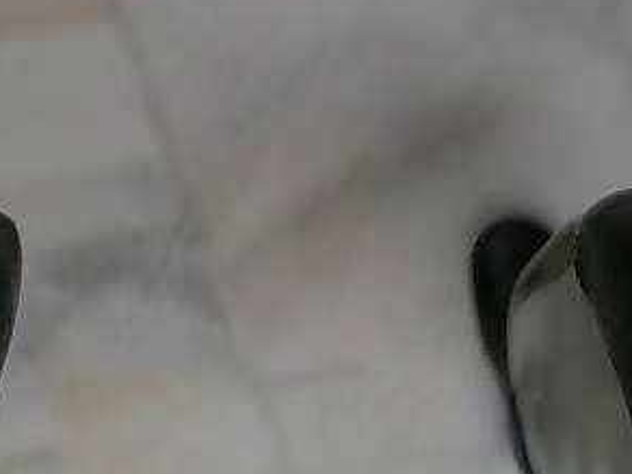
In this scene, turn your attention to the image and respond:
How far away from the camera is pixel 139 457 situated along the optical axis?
69.3cm

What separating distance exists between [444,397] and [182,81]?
0.296 metres

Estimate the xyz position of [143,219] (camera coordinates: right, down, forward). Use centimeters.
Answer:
(-12.7, -1.3, 64.9)

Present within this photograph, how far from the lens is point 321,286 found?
64.9 cm

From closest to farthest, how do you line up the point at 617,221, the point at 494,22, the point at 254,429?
1. the point at 617,221
2. the point at 494,22
3. the point at 254,429

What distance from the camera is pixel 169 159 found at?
2.090 feet

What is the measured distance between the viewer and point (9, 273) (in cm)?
9.9

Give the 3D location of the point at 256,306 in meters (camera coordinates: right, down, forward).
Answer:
(-0.044, 0.050, 0.656)

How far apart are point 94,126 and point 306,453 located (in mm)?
291

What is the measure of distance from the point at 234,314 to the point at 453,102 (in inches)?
8.67

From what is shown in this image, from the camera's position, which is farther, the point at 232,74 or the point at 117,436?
the point at 117,436

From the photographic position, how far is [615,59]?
23.81 inches

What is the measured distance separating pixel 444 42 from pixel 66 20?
27.0 cm

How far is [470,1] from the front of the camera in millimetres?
601

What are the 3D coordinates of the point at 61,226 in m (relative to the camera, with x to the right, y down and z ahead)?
(-0.191, -0.008, 0.656)

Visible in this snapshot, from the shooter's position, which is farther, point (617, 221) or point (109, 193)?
point (109, 193)

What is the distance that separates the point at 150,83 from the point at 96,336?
0.199 metres

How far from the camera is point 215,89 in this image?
0.623 m

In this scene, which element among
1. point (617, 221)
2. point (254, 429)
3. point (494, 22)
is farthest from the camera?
point (254, 429)

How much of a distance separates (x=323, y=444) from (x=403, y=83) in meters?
0.275

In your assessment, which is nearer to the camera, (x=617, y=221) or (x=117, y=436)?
(x=617, y=221)

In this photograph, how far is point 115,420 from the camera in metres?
0.688

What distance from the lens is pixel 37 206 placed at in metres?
0.654
